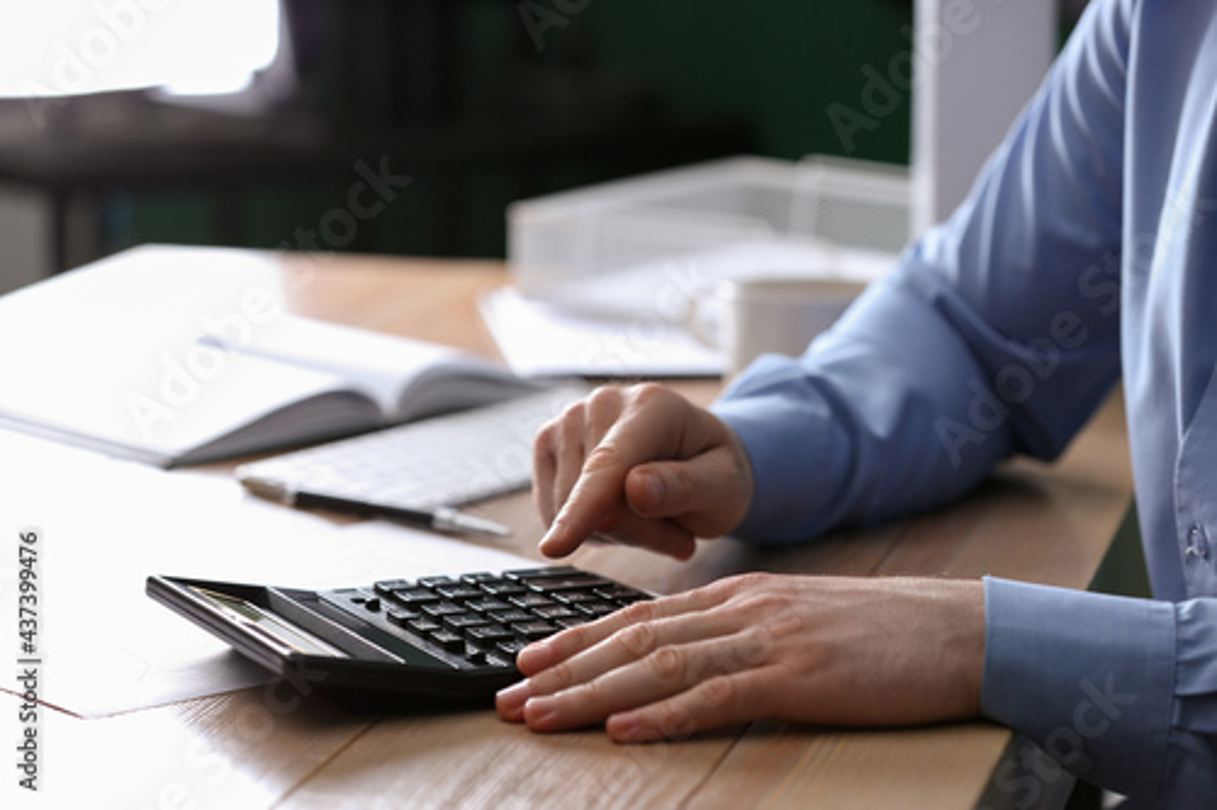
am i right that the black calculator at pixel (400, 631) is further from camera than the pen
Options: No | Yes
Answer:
No
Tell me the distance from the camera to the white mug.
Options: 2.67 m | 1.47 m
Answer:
1.47 m
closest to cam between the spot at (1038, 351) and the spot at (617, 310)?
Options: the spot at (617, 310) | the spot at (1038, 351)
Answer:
the spot at (1038, 351)
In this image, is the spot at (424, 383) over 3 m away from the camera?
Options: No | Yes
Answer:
No
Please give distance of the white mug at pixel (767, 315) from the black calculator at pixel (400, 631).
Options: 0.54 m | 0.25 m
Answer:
0.54 m
